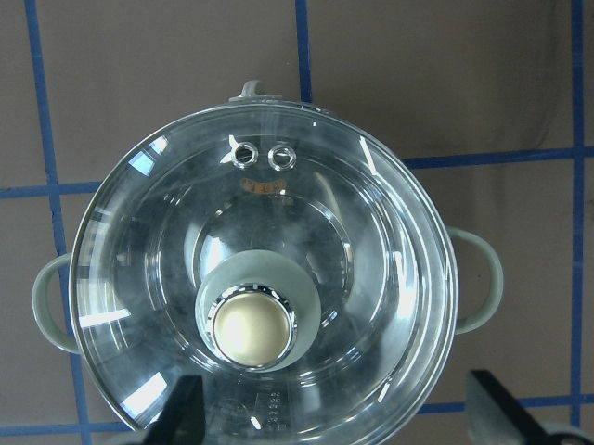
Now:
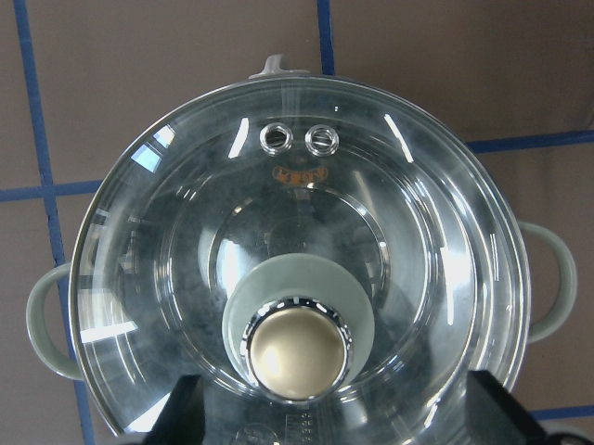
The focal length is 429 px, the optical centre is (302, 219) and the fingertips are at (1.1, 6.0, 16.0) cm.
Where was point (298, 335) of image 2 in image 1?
[254, 314]
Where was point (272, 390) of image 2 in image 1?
[231, 358]
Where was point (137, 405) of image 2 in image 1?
[131, 383]
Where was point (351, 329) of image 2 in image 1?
[298, 313]
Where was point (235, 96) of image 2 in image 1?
[211, 118]
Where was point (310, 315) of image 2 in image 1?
[265, 299]
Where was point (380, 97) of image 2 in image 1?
[333, 122]
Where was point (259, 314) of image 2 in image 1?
[222, 296]
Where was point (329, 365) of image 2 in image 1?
[278, 340]
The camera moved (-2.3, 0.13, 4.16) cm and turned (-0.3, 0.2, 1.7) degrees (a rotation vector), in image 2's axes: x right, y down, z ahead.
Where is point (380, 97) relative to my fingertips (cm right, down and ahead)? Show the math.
In image 1: (333, 122)
Lens distortion: small
With the camera's turn undone = (333, 122) rotated by (0.3, -0.2, -1.7) degrees = (329, 119)
Disparity in x = 329 - 380 = -51 px
Pixels from centre = 329 - 302 = 27 px
Depth = (focal length × move right - pixels from centre × move ahead) / disparity = (429 × (-2.3) - 27 × 4.16) / (-51) = (-986.7 - 112.32) / (-51) = -1099.02 / (-51) = 21.5 cm
Right of the camera = (x - centre x) × depth / focal length = (380 - 302) × 21.5 / 429 = 3.9 cm
Down from the camera = (y - centre y) × depth / focal length = (97 - 219) × 21.5 / 429 = -6.1 cm
From the fingertips = (right, down, depth) - fingertips = (3.9, -6.1, 21.5) - (1.1, 6.0, 16.0) = (2.8, -12.1, 5.5) cm
Would closing now pinch that exact spot? no
